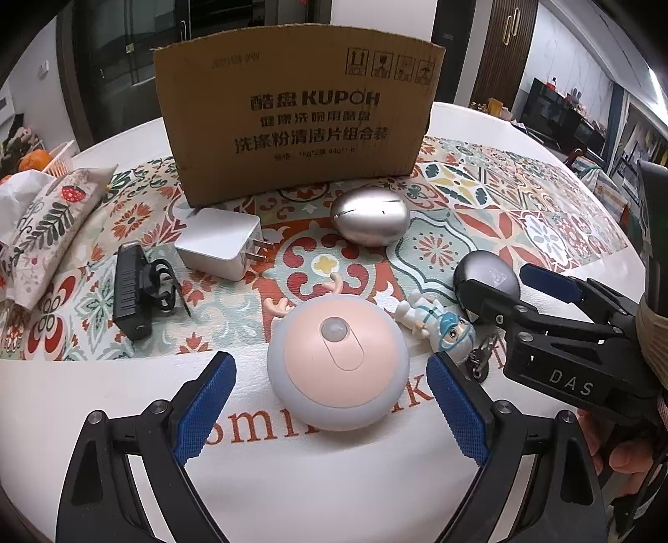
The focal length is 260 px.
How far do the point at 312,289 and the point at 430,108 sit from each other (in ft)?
0.65

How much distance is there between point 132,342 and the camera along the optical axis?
0.13 m

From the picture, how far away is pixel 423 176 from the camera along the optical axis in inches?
10.23

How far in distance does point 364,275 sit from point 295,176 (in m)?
0.11

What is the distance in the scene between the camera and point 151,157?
0.913 ft

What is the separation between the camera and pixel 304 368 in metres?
0.10

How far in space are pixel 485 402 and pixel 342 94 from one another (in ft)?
0.68

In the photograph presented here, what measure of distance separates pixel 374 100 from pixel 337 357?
192 millimetres

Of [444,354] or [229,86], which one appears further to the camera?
[229,86]

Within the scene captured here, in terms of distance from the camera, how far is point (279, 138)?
0.572ft

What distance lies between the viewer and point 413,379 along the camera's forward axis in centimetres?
13.3

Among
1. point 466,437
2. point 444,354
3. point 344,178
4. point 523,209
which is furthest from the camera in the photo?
point 523,209

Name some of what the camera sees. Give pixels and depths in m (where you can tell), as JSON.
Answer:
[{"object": "white basket", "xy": [58, 161]}, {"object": "cardboard box", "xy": [296, 112], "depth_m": 0.159}, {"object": "round pink night light", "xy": [336, 363], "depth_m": 0.104}, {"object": "tissue pouch", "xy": [45, 217]}, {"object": "white charger plug", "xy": [219, 248], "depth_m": 0.151}, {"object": "black adapter", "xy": [131, 292], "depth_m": 0.123}]

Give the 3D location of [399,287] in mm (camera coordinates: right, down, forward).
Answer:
(46, 2, 169)

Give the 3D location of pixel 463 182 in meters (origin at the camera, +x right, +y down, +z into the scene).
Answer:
(0.160, -0.123, 0.264)

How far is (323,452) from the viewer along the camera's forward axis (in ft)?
0.36

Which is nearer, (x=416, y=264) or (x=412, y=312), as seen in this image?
(x=412, y=312)

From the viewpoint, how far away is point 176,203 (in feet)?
0.69
